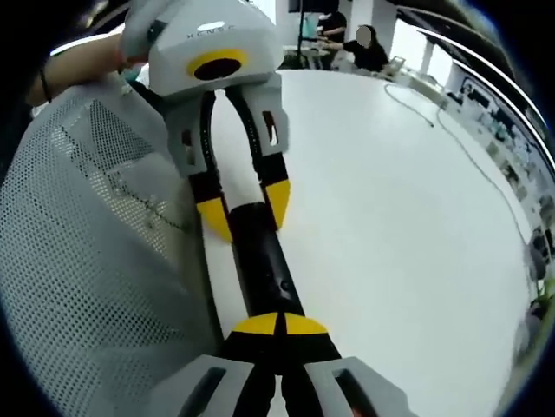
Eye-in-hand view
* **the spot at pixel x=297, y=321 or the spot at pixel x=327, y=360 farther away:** The spot at pixel x=297, y=321
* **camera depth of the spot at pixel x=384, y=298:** 0.138m
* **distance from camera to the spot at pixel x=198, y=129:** 0.109m
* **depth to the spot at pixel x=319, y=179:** 0.211m
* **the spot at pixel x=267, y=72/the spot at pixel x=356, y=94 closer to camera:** The spot at pixel x=267, y=72
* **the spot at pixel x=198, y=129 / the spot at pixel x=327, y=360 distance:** 0.152m
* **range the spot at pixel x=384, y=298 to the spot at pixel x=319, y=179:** 0.149m
